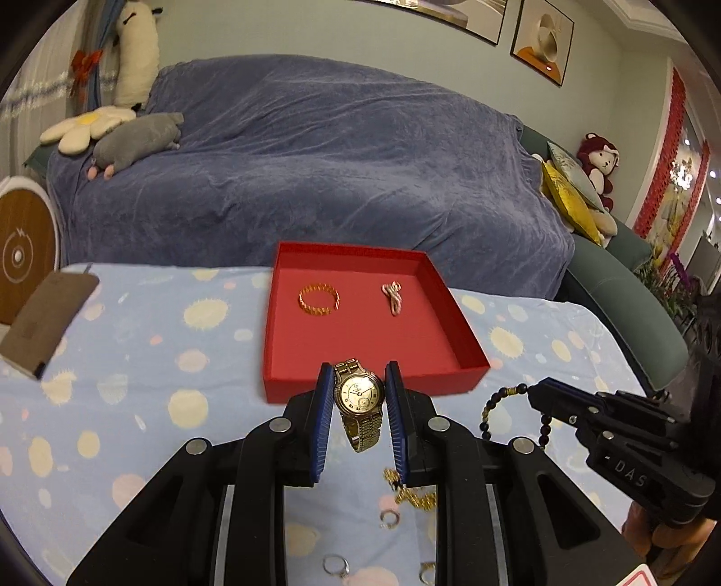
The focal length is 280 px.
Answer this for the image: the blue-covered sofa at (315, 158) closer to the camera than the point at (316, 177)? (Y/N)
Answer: N.
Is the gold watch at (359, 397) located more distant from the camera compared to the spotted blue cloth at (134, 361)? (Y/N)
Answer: N.
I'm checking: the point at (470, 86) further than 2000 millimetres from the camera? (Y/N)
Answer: N.
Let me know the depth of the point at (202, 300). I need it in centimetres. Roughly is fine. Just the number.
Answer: 34
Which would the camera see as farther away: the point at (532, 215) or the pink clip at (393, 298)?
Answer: point at (532, 215)
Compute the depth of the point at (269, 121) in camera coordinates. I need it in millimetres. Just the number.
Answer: 928
